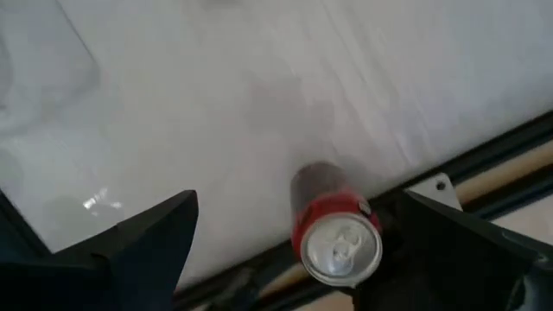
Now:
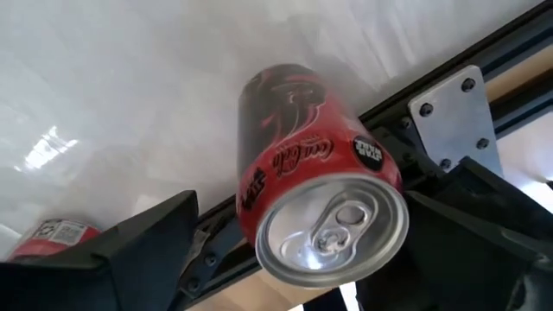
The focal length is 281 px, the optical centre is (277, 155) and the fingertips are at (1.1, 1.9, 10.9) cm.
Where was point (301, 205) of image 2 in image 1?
[326, 227]
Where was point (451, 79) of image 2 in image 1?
[428, 180]
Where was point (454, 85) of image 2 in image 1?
[431, 184]
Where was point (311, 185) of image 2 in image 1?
[332, 216]
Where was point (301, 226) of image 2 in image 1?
[325, 241]
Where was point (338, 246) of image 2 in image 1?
[344, 256]
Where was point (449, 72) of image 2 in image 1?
[428, 176]
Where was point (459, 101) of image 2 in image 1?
[436, 196]
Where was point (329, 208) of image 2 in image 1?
[340, 232]
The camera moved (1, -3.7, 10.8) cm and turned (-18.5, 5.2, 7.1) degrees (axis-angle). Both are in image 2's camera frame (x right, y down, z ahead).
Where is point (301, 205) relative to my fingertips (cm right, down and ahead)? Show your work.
Match in image 1: (326, 227)
Lens distortion: small
Corrected for the turn = (326, 227) rotated by (18.5, -5.2, -7.1) degrees = (302, 130)
Shift in y = 130 - 205 = -75 px
Pixels from centre = 130 - 155 = -25 px
Depth = (focal length * move down - pixels from centre * move ahead) / shift = (281 * (-3.7) - (-25) * 10.8) / (-75) = (-1039.7 - (-270)) / (-75) = -769.7 / (-75) = 10.3 cm
Right of the camera = (x - centre x) * depth / focal length = (301 - 277) * 10.3 / 281 = 0.9 cm
Down from the camera = (y - centre y) * depth / focal length = (205 - 155) * 10.3 / 281 = 1.8 cm
Offset = (right, down, depth) - fingertips = (0.9, 1.8, 10.3) - (1.1, 1.9, 10.9) = (-0.2, -0.1, -0.6) cm
Would closing now pinch that exact spot? yes
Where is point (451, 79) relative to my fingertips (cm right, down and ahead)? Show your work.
Match in image 1: (428, 180)
Lens distortion: small
Corrected for the turn = (428, 180) rotated by (18.5, -5.2, -7.1) degrees = (397, 72)
Shift in x = 397 - 451 = -54 px
Pixels from centre = 397 - 277 = 120 px
Depth = (focal length * move right - pixels from centre * move ahead) / shift = (281 * 1 - 120 * 10.8) / (-54) = (281 - 1296) / (-54) = -1015 / (-54) = 18.8 cm
Right of the camera = (x - centre x) * depth / focal length = (451 - 277) * 18.8 / 281 = 11.6 cm
Down from the camera = (y - centre y) * depth / focal length = (79 - 155) * 18.8 / 281 = -5.1 cm
Offset = (right, down, depth) - fingertips = (11.6, -5.1, 18.8) - (1.1, 1.9, 10.9) = (10.5, -7.0, 7.9) cm
Would closing now pinch that exact spot? no
